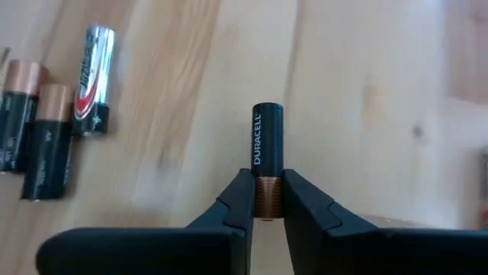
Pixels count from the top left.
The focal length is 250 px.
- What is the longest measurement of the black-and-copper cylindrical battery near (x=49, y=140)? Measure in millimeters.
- 48 mm
